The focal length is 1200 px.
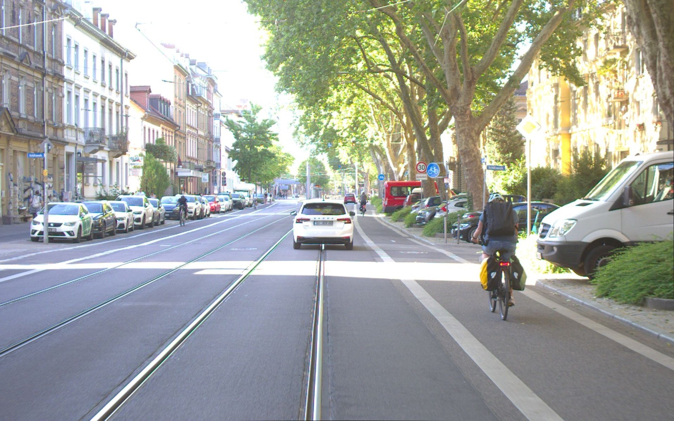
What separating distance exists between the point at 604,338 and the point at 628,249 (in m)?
6.87

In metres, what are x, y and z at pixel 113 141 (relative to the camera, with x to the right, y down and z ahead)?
(-14.22, -4.11, 77.32)

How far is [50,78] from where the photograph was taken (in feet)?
210

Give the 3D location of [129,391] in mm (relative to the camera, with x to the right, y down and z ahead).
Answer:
(-1619, 1454, 9500)

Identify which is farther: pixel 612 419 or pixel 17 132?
pixel 17 132

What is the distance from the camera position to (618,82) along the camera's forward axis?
221ft

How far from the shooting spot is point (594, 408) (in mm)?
9232

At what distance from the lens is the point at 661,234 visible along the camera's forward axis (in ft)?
66.0

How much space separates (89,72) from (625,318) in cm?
6229

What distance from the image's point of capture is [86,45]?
7372cm

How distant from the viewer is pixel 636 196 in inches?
794

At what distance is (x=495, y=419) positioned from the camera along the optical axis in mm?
8676

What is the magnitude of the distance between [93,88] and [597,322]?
210 ft

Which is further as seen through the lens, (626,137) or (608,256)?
(626,137)

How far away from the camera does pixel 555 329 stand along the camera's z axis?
14809 millimetres

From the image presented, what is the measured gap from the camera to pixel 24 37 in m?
58.9

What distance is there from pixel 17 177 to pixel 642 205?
4315 cm

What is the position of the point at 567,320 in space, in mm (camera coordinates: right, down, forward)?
(3076, 1506, 15926)

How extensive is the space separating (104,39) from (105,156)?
33.8 ft

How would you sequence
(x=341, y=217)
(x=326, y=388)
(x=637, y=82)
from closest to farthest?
(x=326, y=388)
(x=341, y=217)
(x=637, y=82)

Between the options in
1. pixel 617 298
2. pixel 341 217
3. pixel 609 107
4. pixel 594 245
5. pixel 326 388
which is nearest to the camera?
pixel 326 388

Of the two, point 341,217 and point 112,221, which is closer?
point 341,217

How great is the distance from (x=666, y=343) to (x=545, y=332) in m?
1.44
